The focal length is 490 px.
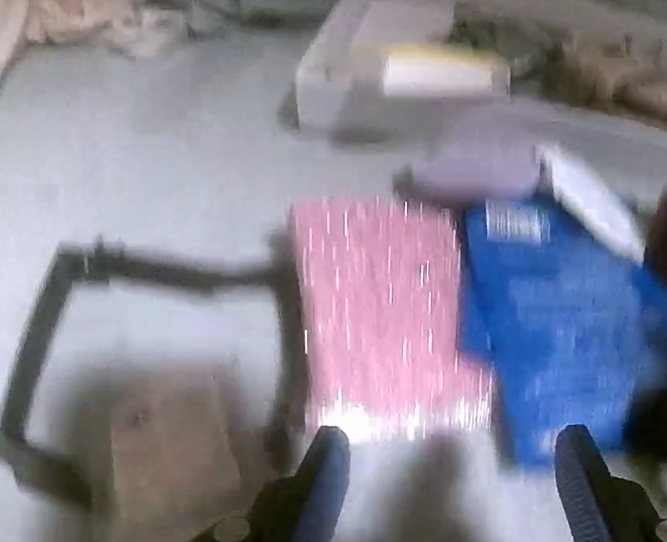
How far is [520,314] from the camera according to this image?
17.8 cm

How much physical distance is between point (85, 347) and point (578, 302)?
22.0 centimetres

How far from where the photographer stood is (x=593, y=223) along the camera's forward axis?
0.200 metres

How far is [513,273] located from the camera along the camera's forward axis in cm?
18.9

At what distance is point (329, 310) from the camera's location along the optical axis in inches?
6.62

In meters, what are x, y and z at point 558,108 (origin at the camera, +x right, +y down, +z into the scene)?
(0.113, -0.088, 0.227)

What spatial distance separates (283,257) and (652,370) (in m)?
0.169

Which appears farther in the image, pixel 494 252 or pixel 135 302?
pixel 135 302

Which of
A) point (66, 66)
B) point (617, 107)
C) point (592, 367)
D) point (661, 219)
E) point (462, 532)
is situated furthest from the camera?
point (66, 66)

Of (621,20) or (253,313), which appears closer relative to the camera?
(253,313)

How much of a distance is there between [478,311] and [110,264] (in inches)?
6.54

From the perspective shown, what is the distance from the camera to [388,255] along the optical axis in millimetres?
189

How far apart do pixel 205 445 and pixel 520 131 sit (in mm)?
216

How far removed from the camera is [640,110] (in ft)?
0.778

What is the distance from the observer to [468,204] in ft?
0.696

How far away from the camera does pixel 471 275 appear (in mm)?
189

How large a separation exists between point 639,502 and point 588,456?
0.019m

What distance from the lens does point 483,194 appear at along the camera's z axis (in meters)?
0.210

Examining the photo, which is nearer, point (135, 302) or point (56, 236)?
point (135, 302)

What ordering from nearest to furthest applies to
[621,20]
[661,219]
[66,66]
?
1. [661,219]
2. [621,20]
3. [66,66]

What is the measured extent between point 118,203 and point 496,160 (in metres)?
0.207

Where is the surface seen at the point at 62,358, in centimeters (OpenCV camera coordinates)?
(-13.1, 3.6, 20.5)

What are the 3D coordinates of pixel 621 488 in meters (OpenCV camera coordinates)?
(0.052, 0.040, 0.073)
